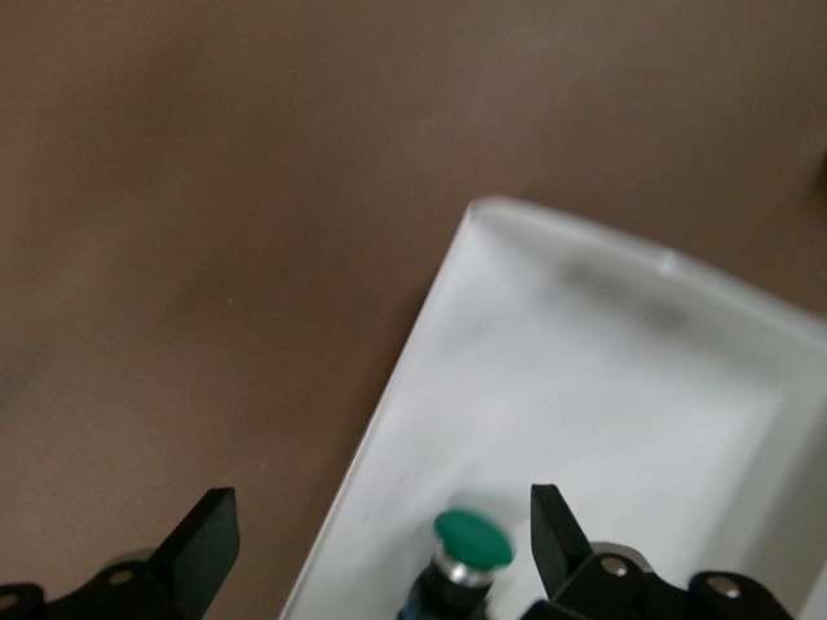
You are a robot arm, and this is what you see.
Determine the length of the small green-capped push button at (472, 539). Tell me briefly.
Around 4.0 cm, longest side.

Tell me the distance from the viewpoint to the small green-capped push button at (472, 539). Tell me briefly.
Depth: 23.9 cm.

